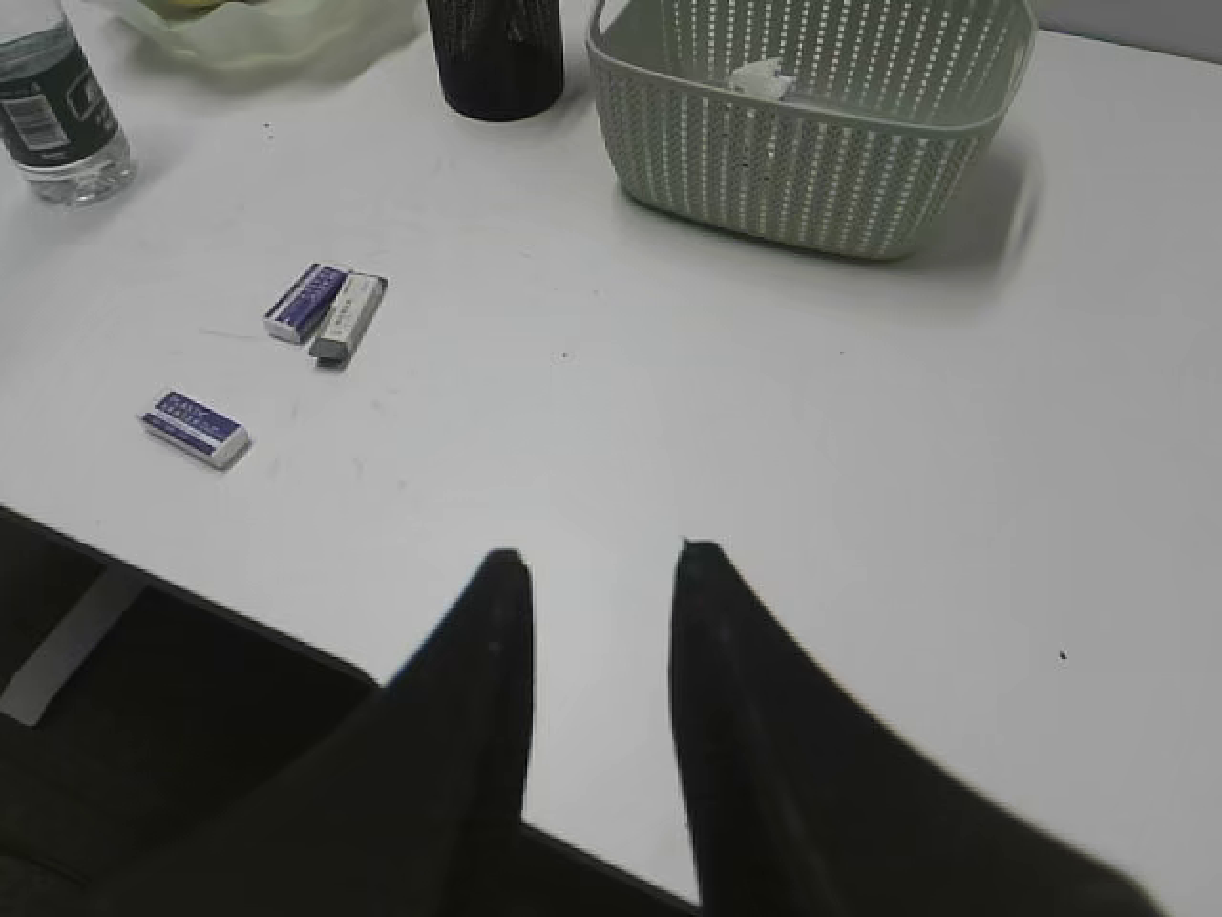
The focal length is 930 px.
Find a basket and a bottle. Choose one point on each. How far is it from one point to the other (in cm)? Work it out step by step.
Basket: pixel (850, 167), depth ≈ 42.8 cm
Bottle: pixel (65, 142), depth ≈ 49.3 cm
Offset in the image plane ≈ 39.5 cm
Depth offset = 49.3 − 42.8 = 6.5 cm
Straight-line distance = √(offset in the image plane² + depth offset²) = √(39.5² + 6.5²) = 40.0 cm
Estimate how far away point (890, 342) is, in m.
0.448
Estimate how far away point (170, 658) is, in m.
1.132
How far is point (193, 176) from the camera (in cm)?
53.8
